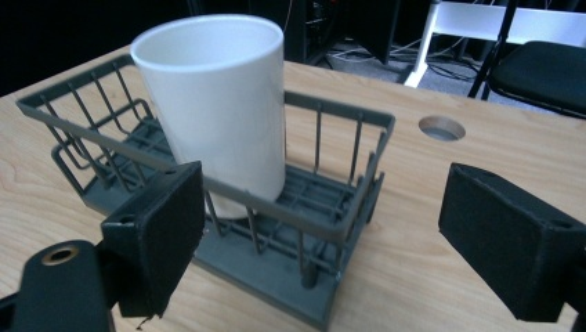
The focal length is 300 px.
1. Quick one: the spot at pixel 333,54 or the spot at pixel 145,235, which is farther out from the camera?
the spot at pixel 333,54
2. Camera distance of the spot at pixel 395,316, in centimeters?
18.9 centimetres
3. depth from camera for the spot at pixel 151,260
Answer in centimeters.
6.4 centimetres
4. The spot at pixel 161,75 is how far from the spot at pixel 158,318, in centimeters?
15.5 centimetres
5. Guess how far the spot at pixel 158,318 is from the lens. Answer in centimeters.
19.1 centimetres
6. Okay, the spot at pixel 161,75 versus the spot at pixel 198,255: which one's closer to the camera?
the spot at pixel 161,75
